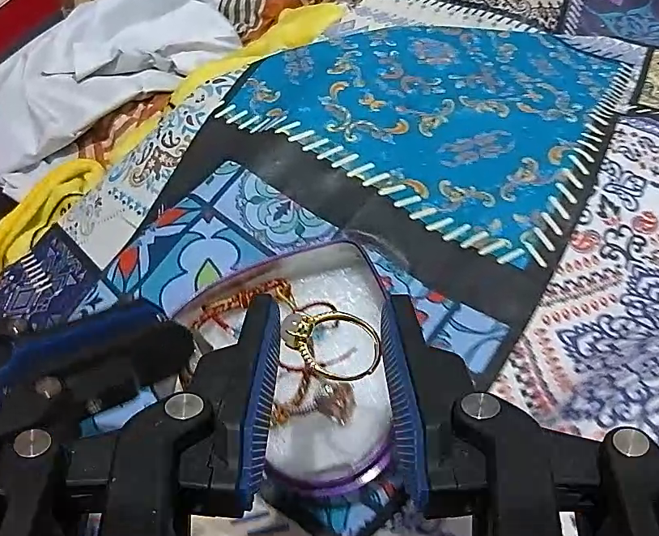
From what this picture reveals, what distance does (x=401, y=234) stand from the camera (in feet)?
0.787

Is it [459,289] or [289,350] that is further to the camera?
[459,289]

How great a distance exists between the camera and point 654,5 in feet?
1.420

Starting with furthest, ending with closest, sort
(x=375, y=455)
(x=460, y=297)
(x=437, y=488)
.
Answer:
(x=460, y=297), (x=375, y=455), (x=437, y=488)

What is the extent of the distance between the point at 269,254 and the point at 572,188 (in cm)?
15.9

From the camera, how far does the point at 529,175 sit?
246 millimetres

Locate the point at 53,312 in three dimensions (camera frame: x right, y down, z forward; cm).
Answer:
(-17.0, 3.3, 27.8)

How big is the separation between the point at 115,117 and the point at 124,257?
1.347 feet

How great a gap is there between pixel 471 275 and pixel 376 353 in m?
0.070

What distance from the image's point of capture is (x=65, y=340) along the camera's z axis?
0.131m

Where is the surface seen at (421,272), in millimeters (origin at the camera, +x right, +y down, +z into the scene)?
(42, 3, 229)

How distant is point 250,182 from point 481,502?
21.6 cm

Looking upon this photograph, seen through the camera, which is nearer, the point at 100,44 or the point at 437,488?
the point at 437,488

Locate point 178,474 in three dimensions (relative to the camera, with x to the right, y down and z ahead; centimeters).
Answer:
(-2.3, 3.3, 7.1)

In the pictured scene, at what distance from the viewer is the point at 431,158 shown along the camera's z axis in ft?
0.860

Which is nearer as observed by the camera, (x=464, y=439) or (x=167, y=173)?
(x=464, y=439)

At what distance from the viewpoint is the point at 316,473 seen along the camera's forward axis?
0.150 metres

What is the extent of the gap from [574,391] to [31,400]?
175 mm

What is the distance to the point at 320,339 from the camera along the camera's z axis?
0.618ft

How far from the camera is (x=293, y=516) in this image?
0.164 metres

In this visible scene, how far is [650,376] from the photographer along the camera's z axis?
147 mm

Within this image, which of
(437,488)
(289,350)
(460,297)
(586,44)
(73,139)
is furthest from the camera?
(73,139)

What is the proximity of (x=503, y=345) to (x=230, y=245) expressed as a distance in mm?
137
